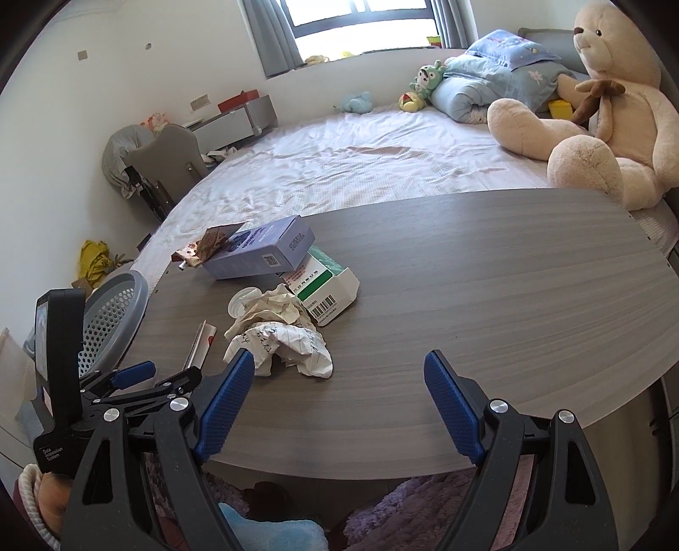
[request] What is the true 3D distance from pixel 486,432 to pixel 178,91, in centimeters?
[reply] 230.4
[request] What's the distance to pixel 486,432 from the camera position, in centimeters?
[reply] 6.3
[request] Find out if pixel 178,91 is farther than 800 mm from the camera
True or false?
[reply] True.
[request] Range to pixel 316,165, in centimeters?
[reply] 77.3
